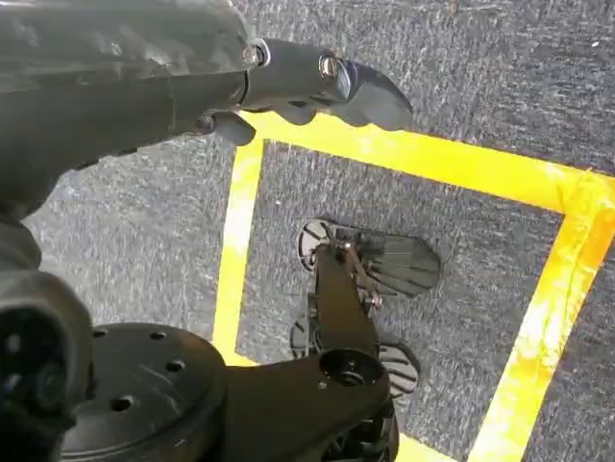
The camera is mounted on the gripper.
How much distance separates the camera from pixel [130, 306]?
Answer: roughly 0.912 meters
Length of the straight line joining pixel [251, 280] and pixel [414, 17]?
Answer: roughly 0.482 meters
Tell me the distance between the camera and pixel [251, 280].
Answer: roughly 0.738 meters
Based on this photo, what's the distance between pixel [130, 306] and pixel [161, 215]?
Answer: roughly 0.249 meters
Figure out whether pixel [161, 215] or pixel [414, 17] is nearer the camera.
Answer: pixel [414, 17]
which is nearer, pixel [169, 175] or pixel [601, 57]
Answer: pixel [601, 57]
Estimate the camera's range to pixel [439, 407].
Answer: roughly 0.615 meters
